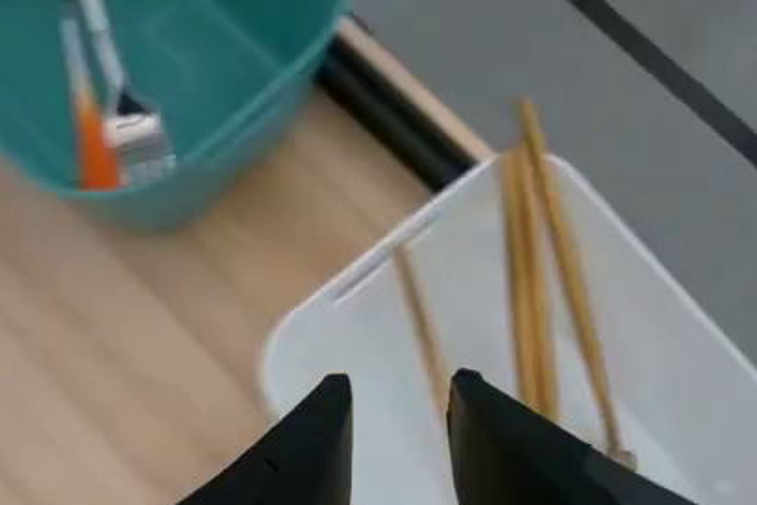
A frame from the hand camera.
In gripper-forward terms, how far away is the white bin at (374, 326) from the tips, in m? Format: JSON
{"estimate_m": 0.155}
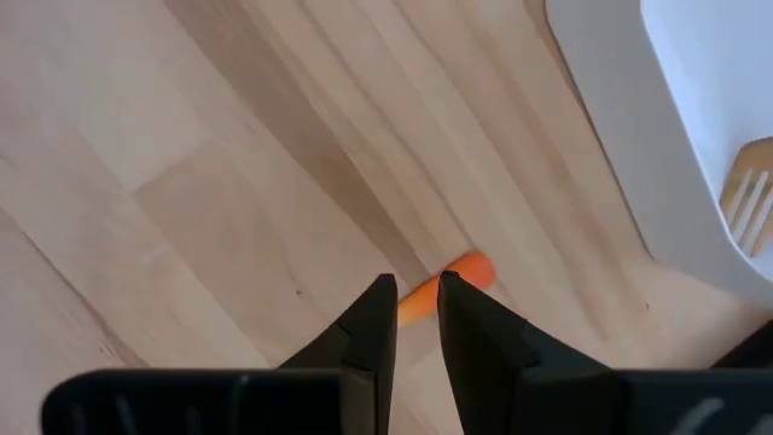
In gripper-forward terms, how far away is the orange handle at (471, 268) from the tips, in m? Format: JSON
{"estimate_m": 0.086}
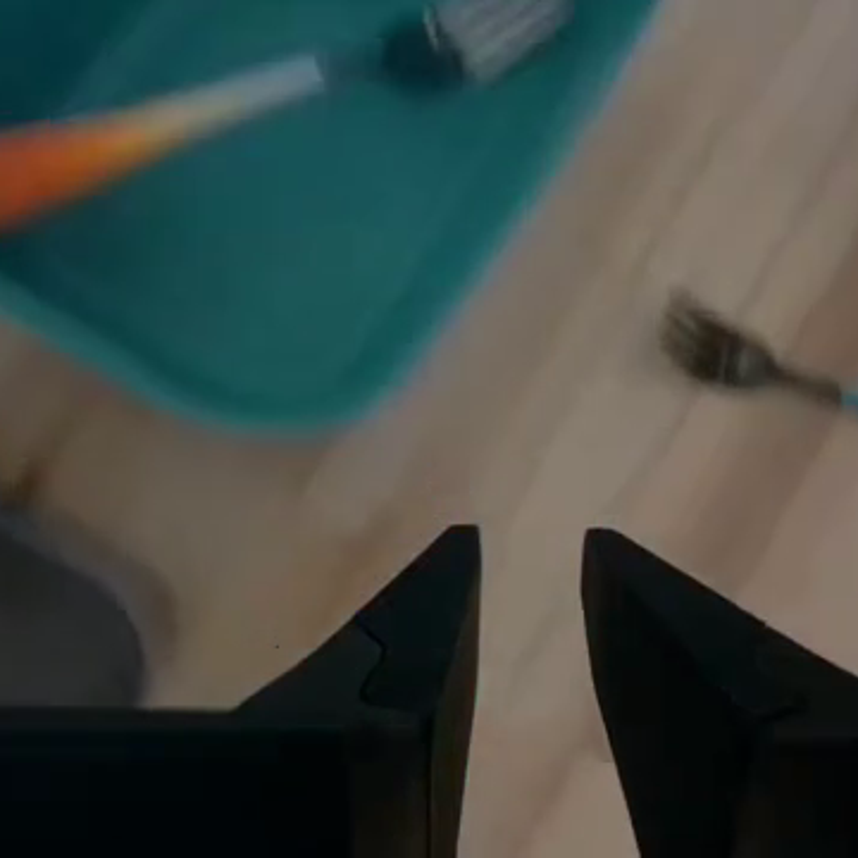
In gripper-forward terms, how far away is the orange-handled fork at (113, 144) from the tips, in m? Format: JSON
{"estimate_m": 0.117}
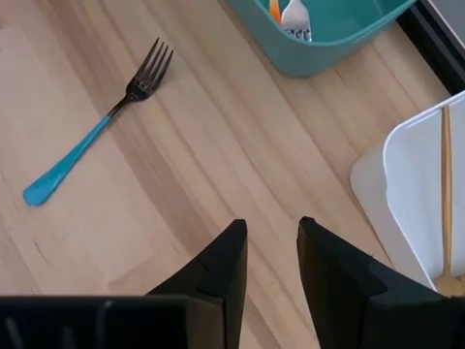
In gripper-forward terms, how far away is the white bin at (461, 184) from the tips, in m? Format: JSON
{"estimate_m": 0.152}
